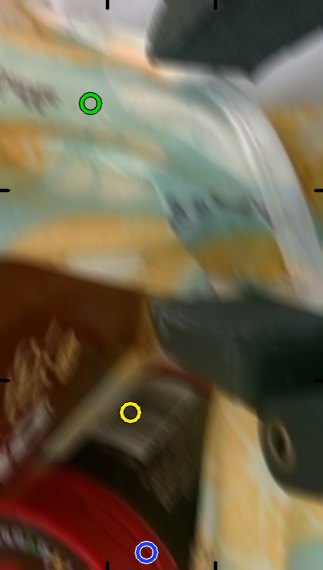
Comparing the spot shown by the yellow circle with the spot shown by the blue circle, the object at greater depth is the spot shown by the yellow circle.
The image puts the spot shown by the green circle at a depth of 9.8 cm.
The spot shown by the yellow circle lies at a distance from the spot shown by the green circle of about 9.2 cm.
